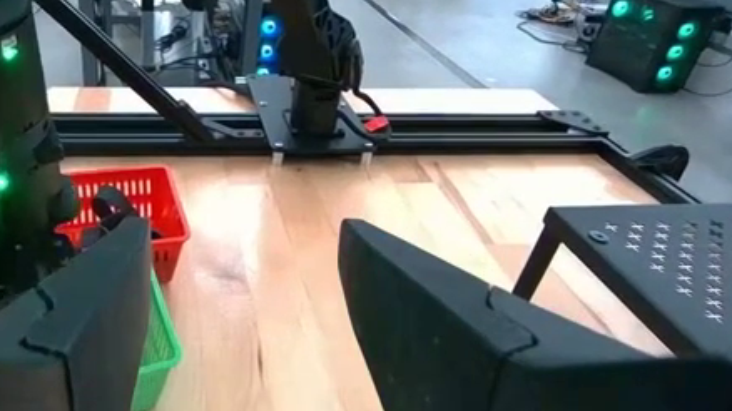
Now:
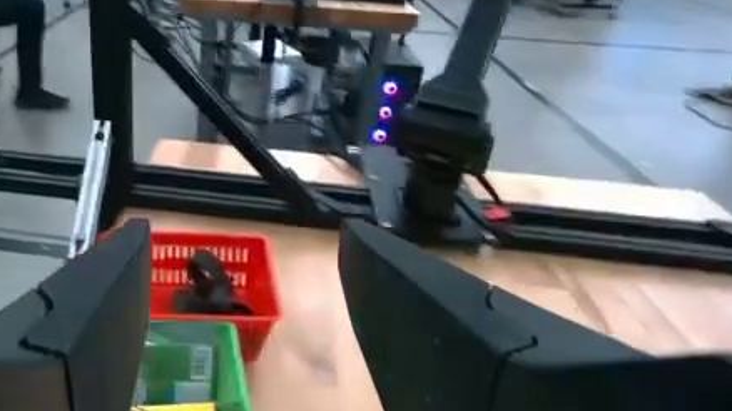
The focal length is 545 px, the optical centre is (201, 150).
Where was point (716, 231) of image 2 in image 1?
[544, 119]
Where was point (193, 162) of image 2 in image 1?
[86, 107]
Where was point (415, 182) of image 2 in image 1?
[300, 104]
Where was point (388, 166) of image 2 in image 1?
[274, 91]
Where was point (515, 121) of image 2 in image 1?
[382, 50]
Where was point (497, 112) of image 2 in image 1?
[366, 44]
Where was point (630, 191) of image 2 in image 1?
[479, 94]
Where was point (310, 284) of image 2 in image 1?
[213, 205]
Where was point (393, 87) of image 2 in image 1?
[272, 25]
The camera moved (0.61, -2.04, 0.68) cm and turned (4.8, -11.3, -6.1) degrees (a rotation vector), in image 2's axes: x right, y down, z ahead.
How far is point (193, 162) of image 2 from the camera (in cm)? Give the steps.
Same point in image 1: (86, 107)
Lens distortion: small
With the camera's turn undone = (86, 107) rotated by (-4.8, 11.3, 6.1) degrees = (198, 147)
Shift in y = 147 - 162 = -15 px
Pixels from centre = 147 - 150 = -3 px
Depth = (focal length × move down - pixels from centre × move ahead) / shift = (545 × (-2.04) - (-3) × 0.68) / (-15) = (-1111.8 - (-2.04)) / (-15) = -1109.76 / (-15) = 74.0 cm
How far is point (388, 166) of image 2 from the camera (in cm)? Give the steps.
Same point in image 1: (274, 91)
Lens distortion: small
With the camera's turn undone = (274, 91) rotated by (-4.8, 11.3, 6.1) degrees = (391, 150)
Shift in y = 150 - 166 = -16 px
Pixels from centre = 150 - 150 = 0 px
Depth = (focal length × move down - pixels from centre × move ahead) / shift = (545 × (-2.04) - 0 × 0.68) / (-16) = (-1111.8 - 0) / (-16) = -1111.8 / (-16) = 69.5 cm
